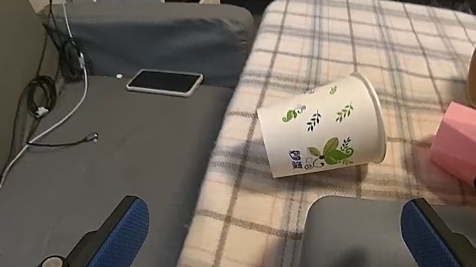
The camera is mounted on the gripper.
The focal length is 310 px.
Prompt: If someone looked at this image through the back of the sheet, on which side of the grey cup near column 366, row 260 would they see the phone, right or left?
Options: right | left
Response: right

Prompt: Using column numbers that increase to the right, is the column of the phone the smaller number compared with the white leaf-print cup near column 321, row 133?
Options: no | yes
Response: yes

Prompt: Suppose the wrist-camera picture is spun 180 degrees. Of the white leaf-print cup near column 321, row 133 or the phone, which ends up closer to the image's bottom?
Options: the phone | the white leaf-print cup
Response: the phone

Prompt: Imagine walking toward the camera from a point far beyond both objects along its line of sight. Which would you reach second, the grey cup near column 366, row 260 or the phone?
Options: the grey cup | the phone
Response: the grey cup

